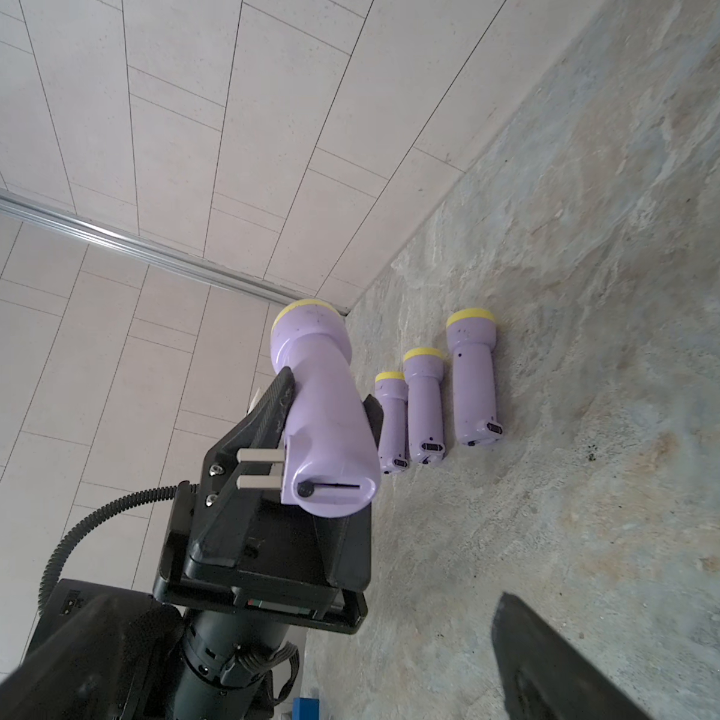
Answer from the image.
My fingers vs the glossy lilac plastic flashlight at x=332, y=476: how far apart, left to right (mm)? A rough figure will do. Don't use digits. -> Right: eleven millimetres
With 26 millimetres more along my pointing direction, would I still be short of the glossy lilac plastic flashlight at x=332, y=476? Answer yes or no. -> Yes
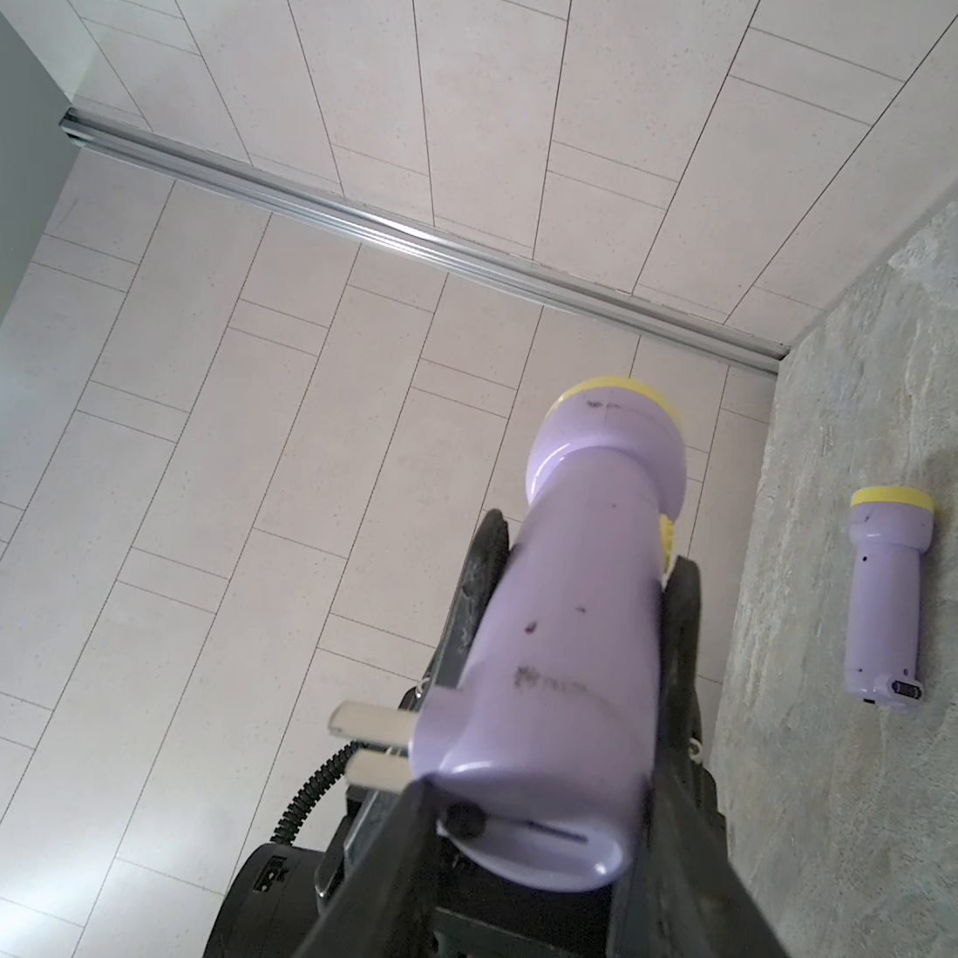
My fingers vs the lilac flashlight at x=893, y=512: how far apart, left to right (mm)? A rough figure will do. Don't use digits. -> Right: two hundred twenty-two millimetres
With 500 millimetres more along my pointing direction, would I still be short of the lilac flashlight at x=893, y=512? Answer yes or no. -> No
